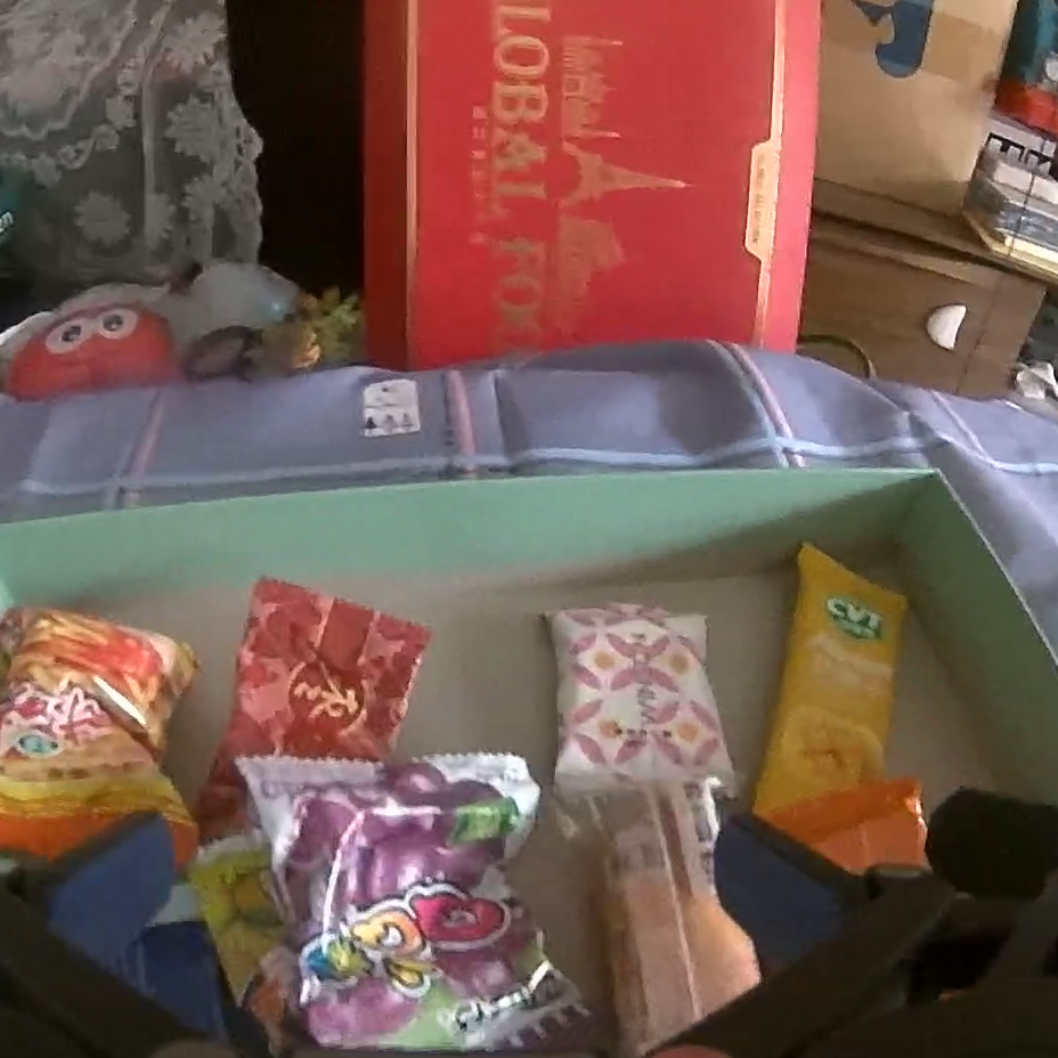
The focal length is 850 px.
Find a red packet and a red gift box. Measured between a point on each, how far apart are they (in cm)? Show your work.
Red packet: at (324, 681), depth ≈ 26.1 cm
Red gift box: at (592, 122), depth ≈ 52.4 cm
Gap across the image ≈ 39.6 cm
Depth gap = 52.4 − 26.1 = 26.3 cm
Straight-line distance = √(gap across the image² + depth gap²) = √(39.6² + 26.3²) = 47.5 cm
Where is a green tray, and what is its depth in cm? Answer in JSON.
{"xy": [1002, 612], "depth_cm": 26.7}
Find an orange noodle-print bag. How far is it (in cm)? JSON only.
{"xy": [56, 738], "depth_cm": 22.2}
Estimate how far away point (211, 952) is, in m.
0.220
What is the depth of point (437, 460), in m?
0.381
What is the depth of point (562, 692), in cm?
28.3
